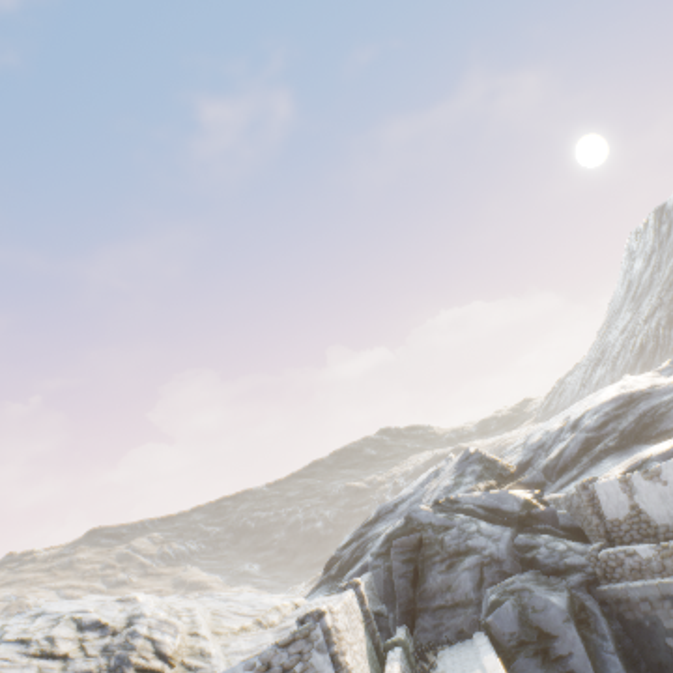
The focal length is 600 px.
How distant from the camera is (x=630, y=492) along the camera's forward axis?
18046 mm

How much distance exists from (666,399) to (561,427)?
5.88 m

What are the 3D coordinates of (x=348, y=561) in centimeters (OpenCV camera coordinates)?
(96, 1199, 3207)

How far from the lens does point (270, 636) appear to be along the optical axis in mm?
20654

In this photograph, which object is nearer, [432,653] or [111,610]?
[432,653]

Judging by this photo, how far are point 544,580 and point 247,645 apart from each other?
9980 millimetres

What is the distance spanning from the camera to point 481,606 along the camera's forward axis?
19.8 m

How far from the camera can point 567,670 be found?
681 inches

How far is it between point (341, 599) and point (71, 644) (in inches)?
343

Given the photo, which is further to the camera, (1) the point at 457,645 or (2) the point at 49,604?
(2) the point at 49,604

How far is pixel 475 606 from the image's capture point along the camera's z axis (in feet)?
65.1

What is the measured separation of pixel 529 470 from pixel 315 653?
2156 cm

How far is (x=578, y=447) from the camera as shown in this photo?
29.1m

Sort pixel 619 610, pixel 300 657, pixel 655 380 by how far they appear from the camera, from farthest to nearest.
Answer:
1. pixel 655 380
2. pixel 619 610
3. pixel 300 657

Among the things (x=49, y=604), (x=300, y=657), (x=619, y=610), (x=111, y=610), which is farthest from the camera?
(x=49, y=604)

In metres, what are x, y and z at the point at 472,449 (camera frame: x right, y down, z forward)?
(7.51, 6.17, 31.43)

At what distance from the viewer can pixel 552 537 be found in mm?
21188

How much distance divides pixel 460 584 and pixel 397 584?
297 centimetres

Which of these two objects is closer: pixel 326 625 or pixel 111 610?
pixel 326 625

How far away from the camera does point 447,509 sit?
23.8 metres

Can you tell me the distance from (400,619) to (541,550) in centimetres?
595

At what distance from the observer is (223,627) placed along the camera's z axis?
78.9ft

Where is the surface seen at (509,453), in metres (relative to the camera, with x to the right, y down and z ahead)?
(11.33, 7.61, 37.16)
